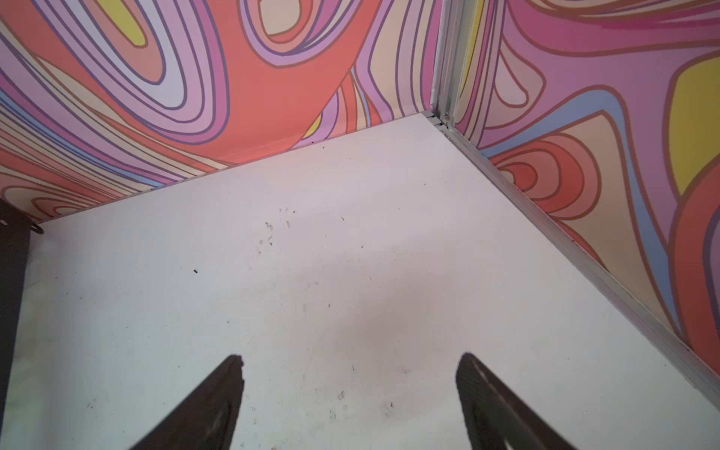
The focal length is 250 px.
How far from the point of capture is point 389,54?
1.373 ft

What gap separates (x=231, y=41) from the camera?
359 mm

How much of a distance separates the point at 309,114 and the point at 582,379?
0.464 m

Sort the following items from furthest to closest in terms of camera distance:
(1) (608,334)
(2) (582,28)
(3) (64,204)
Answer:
1. (3) (64,204)
2. (2) (582,28)
3. (1) (608,334)

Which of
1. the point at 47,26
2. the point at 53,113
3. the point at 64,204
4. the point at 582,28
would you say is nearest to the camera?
the point at 582,28

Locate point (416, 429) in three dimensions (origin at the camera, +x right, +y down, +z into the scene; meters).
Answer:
(0.054, 0.145, 0.190)

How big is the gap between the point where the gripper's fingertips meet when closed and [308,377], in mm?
152

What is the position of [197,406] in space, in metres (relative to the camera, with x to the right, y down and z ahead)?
(-0.041, 0.047, 0.069)

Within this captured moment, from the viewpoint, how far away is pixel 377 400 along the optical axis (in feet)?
0.673

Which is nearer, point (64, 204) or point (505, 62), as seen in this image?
point (505, 62)

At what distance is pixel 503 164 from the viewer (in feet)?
1.318

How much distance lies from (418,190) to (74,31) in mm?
476

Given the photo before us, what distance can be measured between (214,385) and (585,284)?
311 millimetres

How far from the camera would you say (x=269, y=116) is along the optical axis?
0.437 metres

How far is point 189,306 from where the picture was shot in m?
0.282

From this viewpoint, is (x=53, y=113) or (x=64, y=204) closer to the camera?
(x=53, y=113)

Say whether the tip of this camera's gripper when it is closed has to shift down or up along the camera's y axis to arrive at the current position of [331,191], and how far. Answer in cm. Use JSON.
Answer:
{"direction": "up", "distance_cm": 9.5}

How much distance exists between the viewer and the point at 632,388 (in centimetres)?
18.7

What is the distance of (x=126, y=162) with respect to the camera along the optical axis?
0.427m

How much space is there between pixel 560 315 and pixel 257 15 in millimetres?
482

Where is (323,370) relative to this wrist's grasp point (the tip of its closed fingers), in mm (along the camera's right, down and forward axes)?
(-18, 71, 130)

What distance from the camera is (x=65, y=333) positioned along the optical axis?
0.282 metres

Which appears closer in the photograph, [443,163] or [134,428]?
[134,428]

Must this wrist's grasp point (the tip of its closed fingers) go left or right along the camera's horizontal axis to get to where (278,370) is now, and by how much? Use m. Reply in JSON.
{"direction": "left", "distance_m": 0.060}

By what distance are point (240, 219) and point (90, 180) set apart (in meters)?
0.301

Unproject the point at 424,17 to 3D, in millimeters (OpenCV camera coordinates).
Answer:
(124, -306, 395)

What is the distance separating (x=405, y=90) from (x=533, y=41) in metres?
0.202
